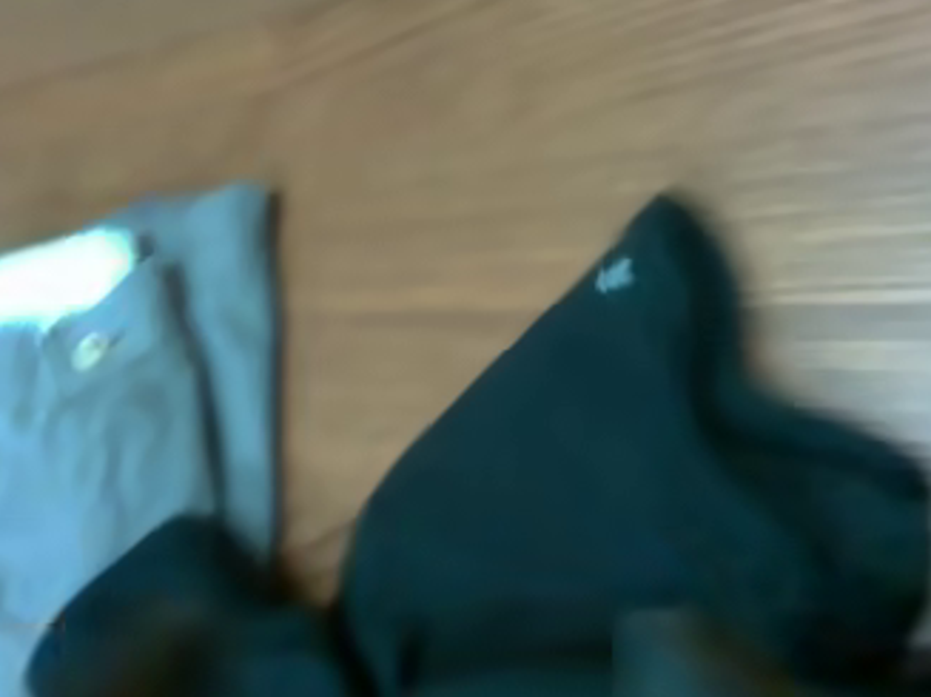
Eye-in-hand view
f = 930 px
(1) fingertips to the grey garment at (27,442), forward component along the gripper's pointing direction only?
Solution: Approx. 30.7 cm
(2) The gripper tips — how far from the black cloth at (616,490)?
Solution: Approx. 22.1 cm
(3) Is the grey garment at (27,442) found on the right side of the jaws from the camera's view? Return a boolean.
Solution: False
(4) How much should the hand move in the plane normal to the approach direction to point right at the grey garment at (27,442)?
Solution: Left by 19.4 cm, then down by 17.2 cm
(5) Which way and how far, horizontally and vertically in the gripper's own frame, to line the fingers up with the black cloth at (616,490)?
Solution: Right by 6.3 cm, then down by 10.9 cm
